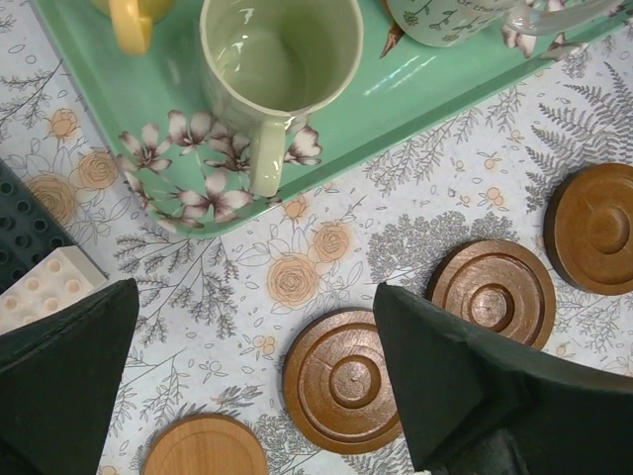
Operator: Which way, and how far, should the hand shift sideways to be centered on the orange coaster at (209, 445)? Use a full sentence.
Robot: Relative to the jaws, the side-to-side position of the orange coaster at (209, 445) is 1.4 inches to the left.
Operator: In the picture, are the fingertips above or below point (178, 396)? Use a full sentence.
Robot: In the picture, the fingertips are above point (178, 396).
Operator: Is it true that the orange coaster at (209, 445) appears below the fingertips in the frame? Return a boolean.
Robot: True.
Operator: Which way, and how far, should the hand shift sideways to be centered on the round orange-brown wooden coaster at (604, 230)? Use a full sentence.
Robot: Relative to the jaws, the side-to-side position of the round orange-brown wooden coaster at (604, 230) is 11.4 inches to the right.
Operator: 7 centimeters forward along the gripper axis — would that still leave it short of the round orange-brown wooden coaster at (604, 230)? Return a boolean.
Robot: True
